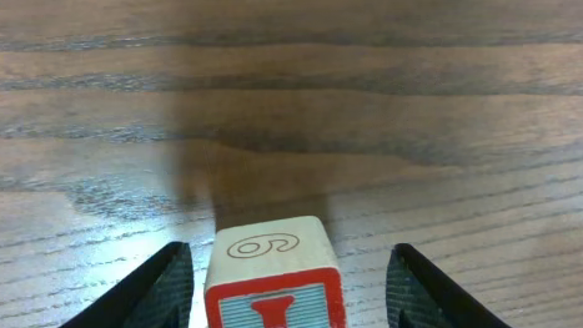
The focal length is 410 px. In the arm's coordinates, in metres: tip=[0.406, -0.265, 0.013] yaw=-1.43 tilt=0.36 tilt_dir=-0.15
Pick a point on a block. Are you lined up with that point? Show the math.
Block: at (274, 279)
Spot straight below the gripper: (282, 263)
Error right in the picture ≈ -0.003 m
Error up in the picture ≈ 0.002 m
Picture right, in the arm's axes = (cos(yaw), sin(yaw)) = (cos(-1.43), sin(-1.43)) = (0.140, -0.990)
Picture up, in the arm's axes = (-sin(yaw), cos(yaw)) = (0.990, 0.140)
Move = error right × picture right + error up × picture up = -0.003 × (0.140, -0.990) + 0.002 × (0.990, 0.140) = (0.002, 0.003) m
Target = tip + move = (0.406, -0.265) + (0.002, 0.003) = (0.408, -0.262) m
Distance to move = √(0.002² + 0.003²) = 0.004 m
Lined up (within 0.02 m)? 0.004 < 0.02, so yes
